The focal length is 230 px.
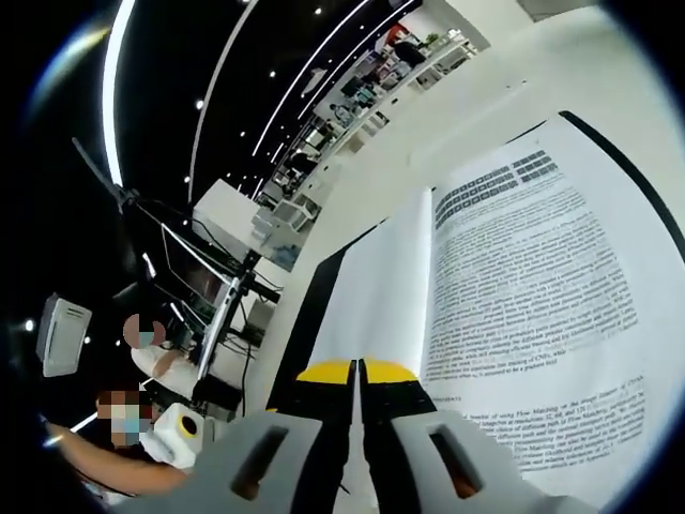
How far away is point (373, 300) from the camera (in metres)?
0.232

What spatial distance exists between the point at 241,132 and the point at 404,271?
483.9cm

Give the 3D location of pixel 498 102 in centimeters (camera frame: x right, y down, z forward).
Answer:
(22.8, -24.8, 22.8)

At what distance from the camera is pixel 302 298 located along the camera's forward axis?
17.49 inches

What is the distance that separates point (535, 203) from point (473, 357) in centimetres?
11.3

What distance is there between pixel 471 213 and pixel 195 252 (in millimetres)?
551

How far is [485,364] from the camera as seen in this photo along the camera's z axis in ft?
0.318

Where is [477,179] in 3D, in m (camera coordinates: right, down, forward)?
(0.120, -0.078, 0.179)

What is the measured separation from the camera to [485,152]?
8.12 inches

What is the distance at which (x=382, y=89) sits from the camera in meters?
2.408

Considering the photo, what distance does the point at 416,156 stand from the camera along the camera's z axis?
0.365 meters

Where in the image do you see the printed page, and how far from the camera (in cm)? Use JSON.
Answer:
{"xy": [535, 299], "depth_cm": 9.1}

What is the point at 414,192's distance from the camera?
0.298 metres

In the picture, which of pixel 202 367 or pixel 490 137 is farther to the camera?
pixel 202 367

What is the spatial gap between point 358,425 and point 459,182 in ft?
0.785

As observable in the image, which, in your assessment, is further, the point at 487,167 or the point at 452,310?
the point at 487,167

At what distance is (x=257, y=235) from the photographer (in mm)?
3994

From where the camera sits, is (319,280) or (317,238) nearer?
(319,280)
